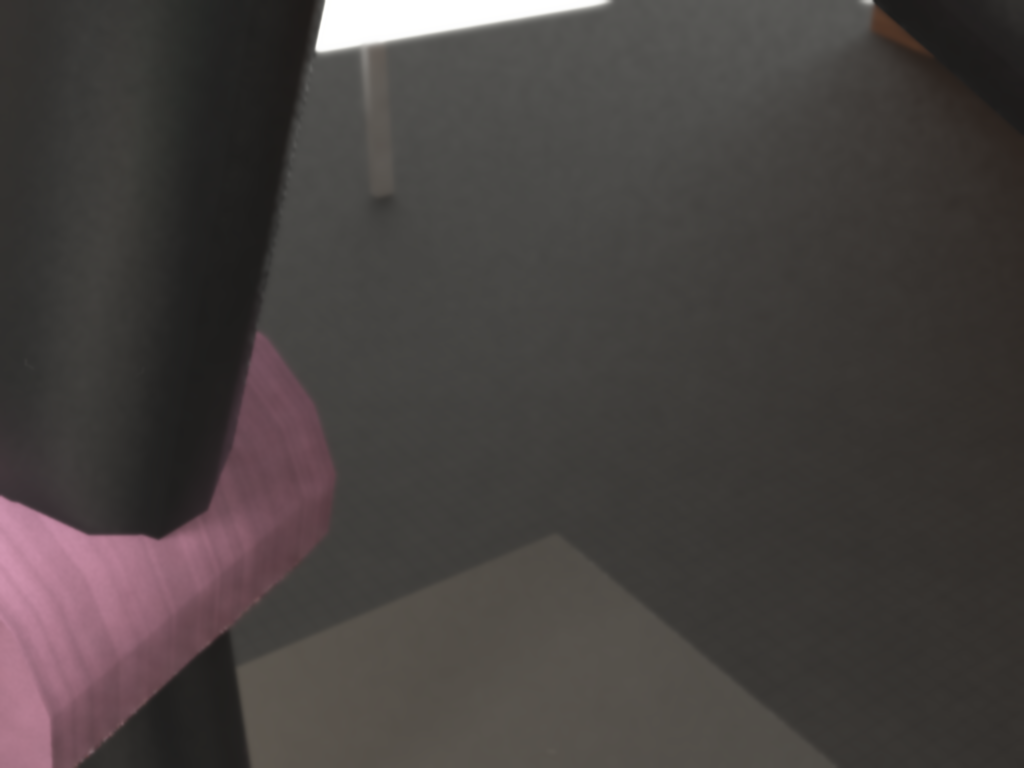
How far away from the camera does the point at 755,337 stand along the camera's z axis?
2720mm

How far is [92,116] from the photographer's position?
200 mm

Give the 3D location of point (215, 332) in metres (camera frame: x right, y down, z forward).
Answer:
(-0.058, -0.010, 0.245)

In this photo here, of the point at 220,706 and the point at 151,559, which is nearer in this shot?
the point at 151,559

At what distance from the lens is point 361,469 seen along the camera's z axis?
7.482 feet

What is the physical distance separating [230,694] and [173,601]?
0.204 ft

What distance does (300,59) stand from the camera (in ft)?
0.72

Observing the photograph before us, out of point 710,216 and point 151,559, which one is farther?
point 710,216

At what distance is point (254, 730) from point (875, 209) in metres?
3.11

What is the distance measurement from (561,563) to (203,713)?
0.31 m

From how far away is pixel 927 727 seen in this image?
1712mm

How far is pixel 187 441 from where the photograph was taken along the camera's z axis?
26.0 cm

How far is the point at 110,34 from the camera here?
19.2 cm

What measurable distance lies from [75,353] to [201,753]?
0.13 meters

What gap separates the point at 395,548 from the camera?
2073mm

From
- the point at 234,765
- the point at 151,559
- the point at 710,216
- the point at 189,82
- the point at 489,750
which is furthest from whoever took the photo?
the point at 710,216

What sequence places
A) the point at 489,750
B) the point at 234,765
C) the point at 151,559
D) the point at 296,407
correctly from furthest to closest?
the point at 489,750
the point at 234,765
the point at 296,407
the point at 151,559

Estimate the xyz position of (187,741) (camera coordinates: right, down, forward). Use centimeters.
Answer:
(-8.1, 9.0, 31.4)

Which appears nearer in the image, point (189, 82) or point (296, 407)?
point (189, 82)

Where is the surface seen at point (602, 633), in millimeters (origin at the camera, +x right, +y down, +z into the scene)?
(41, 112, 562)

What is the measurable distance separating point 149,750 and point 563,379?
7.449 feet

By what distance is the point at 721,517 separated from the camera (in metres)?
2.14

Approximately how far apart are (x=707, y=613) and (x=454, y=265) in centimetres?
138.2
